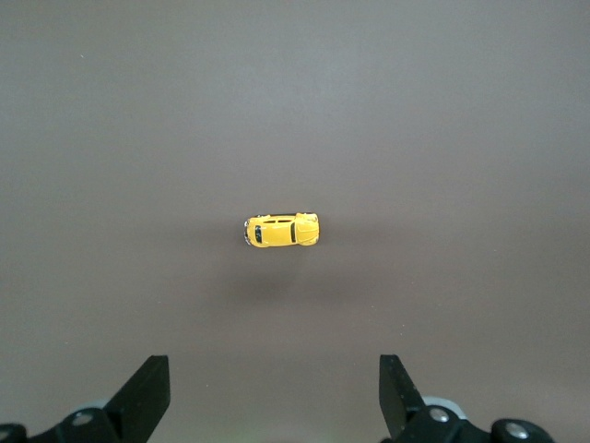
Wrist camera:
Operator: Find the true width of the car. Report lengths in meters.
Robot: It measures about 0.044 metres.
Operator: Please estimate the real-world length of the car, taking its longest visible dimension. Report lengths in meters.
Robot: I'd say 0.109 metres.
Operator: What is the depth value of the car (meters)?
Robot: It's about 0.506 metres away.
